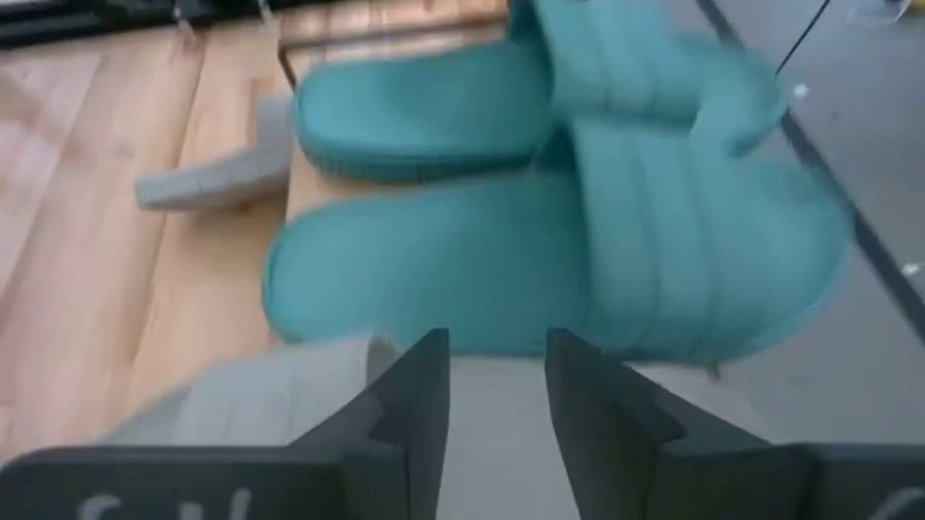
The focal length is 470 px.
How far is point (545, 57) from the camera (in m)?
0.270
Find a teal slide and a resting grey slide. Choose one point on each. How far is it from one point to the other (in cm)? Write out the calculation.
Teal slide: at (438, 116), depth ≈ 25.3 cm
Resting grey slide: at (217, 185), depth ≈ 38.5 cm
Offset across the image ≈ 18.9 cm
Depth offset = 38.5 − 25.3 = 13.2 cm
Straight-line distance = √(offset across the image² + depth offset²) = √(18.9² + 13.2²) = 23.1 cm
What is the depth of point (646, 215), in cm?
17.2
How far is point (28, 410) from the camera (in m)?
0.366
